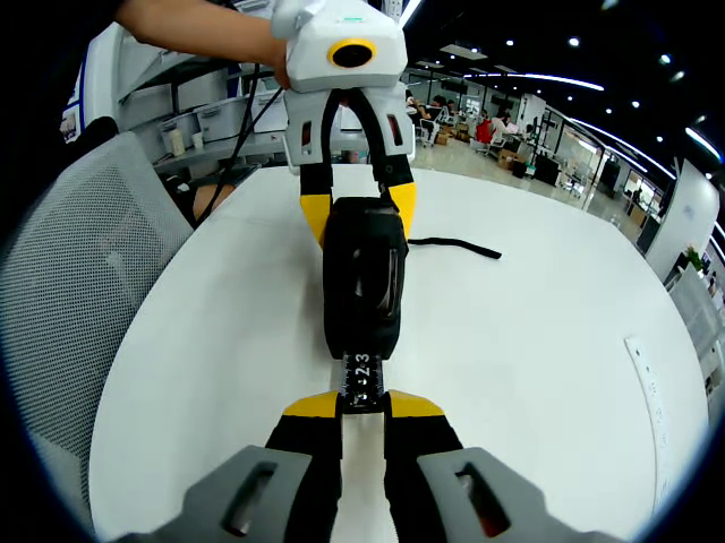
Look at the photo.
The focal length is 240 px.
Measure the blade near (360, 379) to the case near (363, 277), straight line.
Answer:
0.055 m
What is the Euclidean distance between point (241, 394) and point (438, 120)?
Answer:
4.761 m
Is point (438, 120) more in the foreground than the case near (363, 277)? Answer yes or no.
Answer:
no
So how far away from us is the blade near (360, 379) in this picture?
Answer:
0.122 m
Tell me the distance from the viewpoint to point (220, 251).
Answer:
0.232 m
depth of point (434, 125)
Answer:
3.360 m
What's the depth to point (241, 394)?
Answer:
0.128 m
